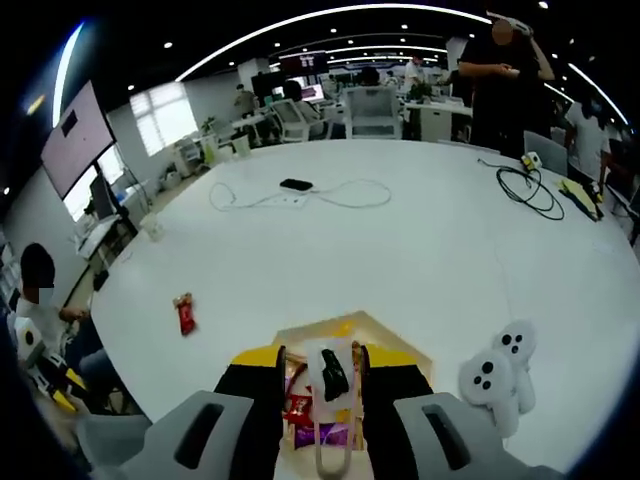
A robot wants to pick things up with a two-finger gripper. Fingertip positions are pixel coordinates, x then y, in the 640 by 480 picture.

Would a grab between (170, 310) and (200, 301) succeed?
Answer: Yes

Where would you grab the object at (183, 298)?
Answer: [[177, 320], [195, 308]]

